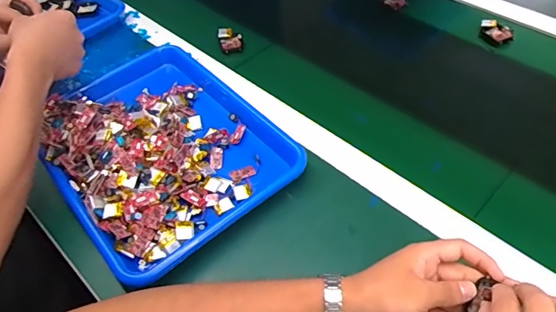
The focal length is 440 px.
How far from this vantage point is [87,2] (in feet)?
2.66

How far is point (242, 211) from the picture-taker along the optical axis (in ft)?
1.59

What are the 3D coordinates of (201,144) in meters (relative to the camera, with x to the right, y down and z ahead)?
(-0.097, -0.014, 0.558)

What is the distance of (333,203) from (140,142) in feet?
0.81

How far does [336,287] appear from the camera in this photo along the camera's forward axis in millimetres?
390

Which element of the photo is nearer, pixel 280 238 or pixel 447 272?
pixel 447 272

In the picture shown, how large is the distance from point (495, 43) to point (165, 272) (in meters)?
0.60

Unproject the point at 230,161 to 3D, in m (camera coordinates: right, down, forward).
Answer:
(-0.059, 0.007, 0.556)

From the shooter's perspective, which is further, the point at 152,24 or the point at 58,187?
the point at 152,24

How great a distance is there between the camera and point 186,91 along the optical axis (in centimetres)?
63.4

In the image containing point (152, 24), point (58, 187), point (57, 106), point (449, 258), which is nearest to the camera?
point (449, 258)

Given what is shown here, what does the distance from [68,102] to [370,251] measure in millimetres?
434

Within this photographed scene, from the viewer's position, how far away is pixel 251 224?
0.49m

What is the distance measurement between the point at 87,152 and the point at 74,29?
157mm

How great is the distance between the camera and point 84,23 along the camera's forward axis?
755 millimetres

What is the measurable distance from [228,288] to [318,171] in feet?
0.65

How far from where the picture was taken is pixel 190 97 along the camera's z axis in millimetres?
631

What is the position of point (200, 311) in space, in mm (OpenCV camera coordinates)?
(-67, 135, 385)

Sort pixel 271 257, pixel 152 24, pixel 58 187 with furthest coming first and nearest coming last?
pixel 152 24 → pixel 58 187 → pixel 271 257

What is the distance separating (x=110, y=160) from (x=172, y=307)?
0.22 metres

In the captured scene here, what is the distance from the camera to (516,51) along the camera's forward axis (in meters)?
0.69

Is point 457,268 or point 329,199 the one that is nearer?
point 457,268

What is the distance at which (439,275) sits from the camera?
0.40 meters
